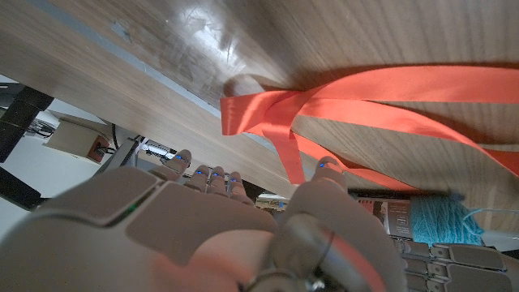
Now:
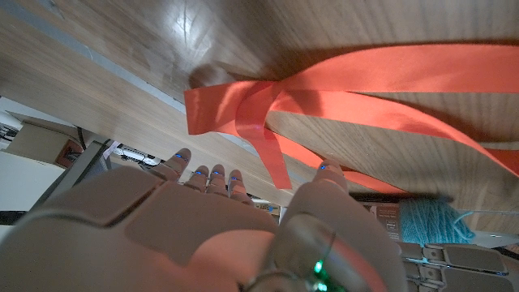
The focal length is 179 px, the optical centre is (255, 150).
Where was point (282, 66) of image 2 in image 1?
[307, 79]
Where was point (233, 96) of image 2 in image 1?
[262, 103]
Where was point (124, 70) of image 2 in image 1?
[170, 81]
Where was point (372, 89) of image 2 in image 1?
[384, 98]
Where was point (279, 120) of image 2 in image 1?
[299, 122]
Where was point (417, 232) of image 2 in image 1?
[426, 227]
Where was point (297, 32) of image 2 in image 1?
[321, 55]
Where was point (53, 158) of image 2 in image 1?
[85, 152]
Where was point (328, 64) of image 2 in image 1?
[347, 80]
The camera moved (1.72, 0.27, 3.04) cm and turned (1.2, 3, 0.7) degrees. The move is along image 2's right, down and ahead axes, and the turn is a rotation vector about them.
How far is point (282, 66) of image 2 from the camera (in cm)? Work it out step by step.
Match in image 1: (307, 79)
Lens distortion: small, but non-square pixels can throw off triangulation
Estimated depth ≈ 13.9 cm
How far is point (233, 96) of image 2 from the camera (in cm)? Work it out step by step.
Match in image 1: (262, 103)
Lens distortion: small
With the camera's turn undone = (262, 103) rotated by (-1.2, -3, -0.7) degrees = (252, 107)
Shift in x = 252 - 233 = 19 px
Pixels from centre = 252 - 255 = -3 px
Depth = (focal length · move right - pixels from centre · move ahead) / shift = (179 · 1.72 - (-3) · 3.04) / 19 = (307.88 - (-9.12)) / 19 = 317 / 19 = 16.7 cm
